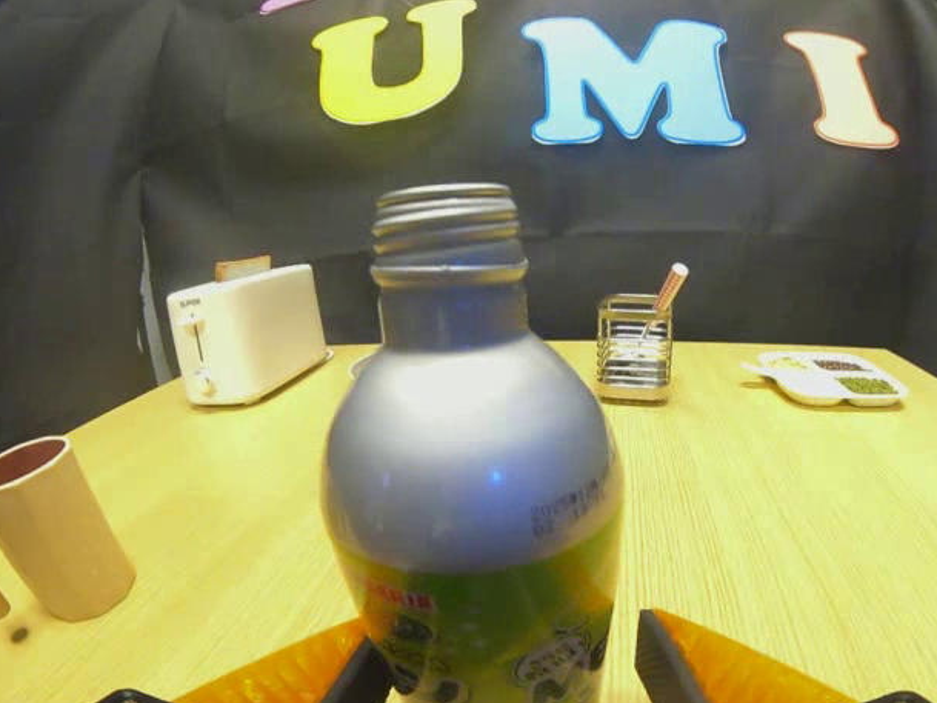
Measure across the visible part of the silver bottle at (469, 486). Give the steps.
Physical span ≈ 5.6 cm
Edges: (323, 486), (620, 486)
Span in pixels = 620 - 323 = 297 px
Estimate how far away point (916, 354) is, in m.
0.646
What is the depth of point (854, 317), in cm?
66.9
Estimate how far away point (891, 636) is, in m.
0.166
